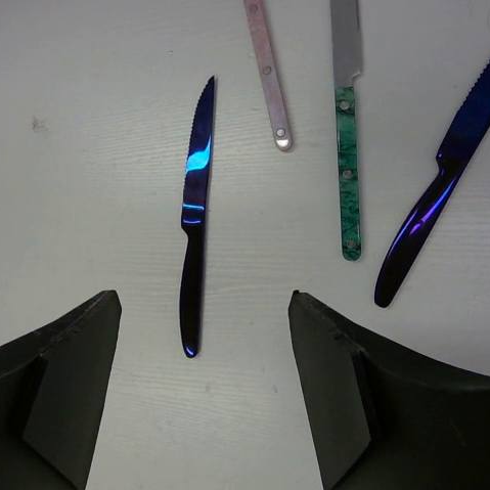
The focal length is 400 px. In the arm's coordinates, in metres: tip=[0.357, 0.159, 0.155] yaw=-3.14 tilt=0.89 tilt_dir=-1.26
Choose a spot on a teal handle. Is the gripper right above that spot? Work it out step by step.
Teal handle: pixel (345, 97)
Where the gripper would land: (279, 268)
Error right in the picture ≈ 0.046 m
Error up in the picture ≈ 0.115 m
Picture right, in the arm's axes = (cos(yaw), sin(yaw)) = (cos(-3.14), sin(-3.14)) = (-1.000, -0.002)
Picture up, in the arm's axes = (-sin(yaw), cos(yaw)) = (0.002, -1.000)
Move = error right · picture right + error up · picture up = 0.046 · (-1.000, -0.002) + 0.115 · (0.002, -1.000) = (-0.046, -0.115) m
New position = tip + move = (0.357, 0.159) + (-0.046, -0.115) = (0.311, 0.044) m
Length of the move = √((-0.046)² + (-0.115)²) = 0.124 m
Lined up (within 0.02 m)? 0.124 ≥ 0.02, so no
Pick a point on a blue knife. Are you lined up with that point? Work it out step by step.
Blue knife: pixel (477, 113)
Where the gripper would land: (279, 268)
Error right in the picture ≈ 0.122 m
Error up in the picture ≈ 0.098 m
Picture right, in the arm's axes = (cos(yaw), sin(yaw)) = (cos(-3.14), sin(-3.14)) = (-1.000, -0.002)
Picture up, in the arm's axes = (-sin(yaw), cos(yaw)) = (0.002, -1.000)
Move = error right · picture right + error up · picture up = 0.122 · (-1.000, -0.002) + 0.098 · (0.002, -1.000) = (-0.122, -0.098) m
New position = tip + move = (0.357, 0.159) + (-0.122, -0.098) = (0.235, 0.061) m
Length of the move = √((-0.122)² + (-0.098)²) = 0.156 m
Lined up (within 0.02 m)? 0.156 ≥ 0.02, so no
